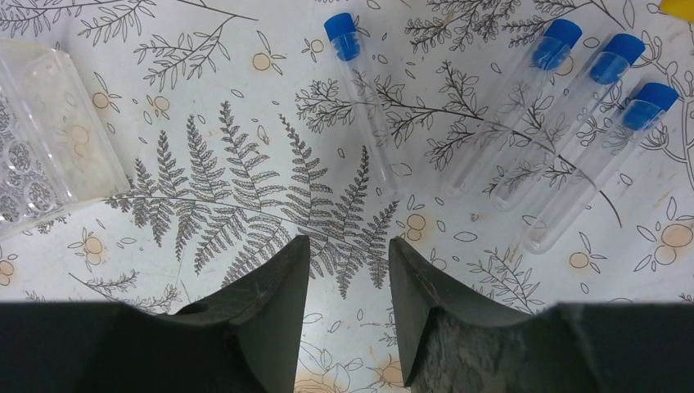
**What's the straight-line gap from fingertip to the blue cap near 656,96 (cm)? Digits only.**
13.8

